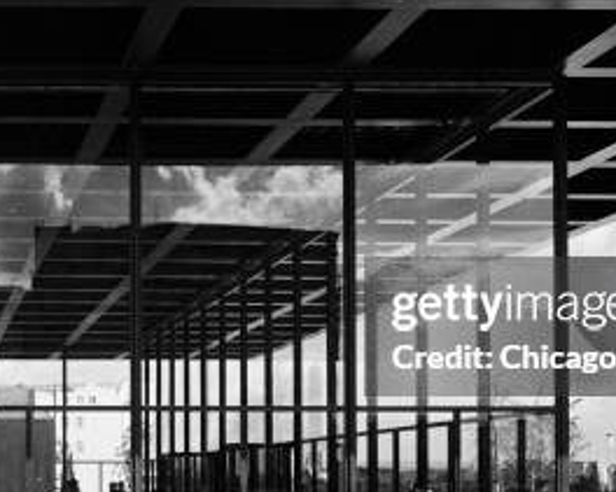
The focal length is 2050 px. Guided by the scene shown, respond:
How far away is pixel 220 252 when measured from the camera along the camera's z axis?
24300 mm

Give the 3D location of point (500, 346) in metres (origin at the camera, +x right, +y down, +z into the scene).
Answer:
(2.29, 1.19, 24.68)

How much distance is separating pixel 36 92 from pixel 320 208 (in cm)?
366

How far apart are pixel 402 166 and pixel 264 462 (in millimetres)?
3932

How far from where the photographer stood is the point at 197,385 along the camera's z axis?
77.3ft

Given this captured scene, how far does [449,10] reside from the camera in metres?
21.9

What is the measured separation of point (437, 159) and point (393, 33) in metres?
2.55

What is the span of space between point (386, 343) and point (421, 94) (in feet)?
9.87

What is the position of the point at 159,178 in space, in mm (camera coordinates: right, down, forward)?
(-1750, -798, 24196)

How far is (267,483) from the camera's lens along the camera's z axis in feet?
77.1

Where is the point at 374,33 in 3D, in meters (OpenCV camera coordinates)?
(0.74, -2.34, 22.59)

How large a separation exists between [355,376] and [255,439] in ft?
4.58

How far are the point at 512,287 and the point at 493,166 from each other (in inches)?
58.7

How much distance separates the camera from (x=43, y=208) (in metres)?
24.3

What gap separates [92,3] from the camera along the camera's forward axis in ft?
68.4

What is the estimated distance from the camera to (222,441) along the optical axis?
23321mm

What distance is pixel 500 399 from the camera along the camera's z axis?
24.3 m

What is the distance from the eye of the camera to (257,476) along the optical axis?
2350 centimetres
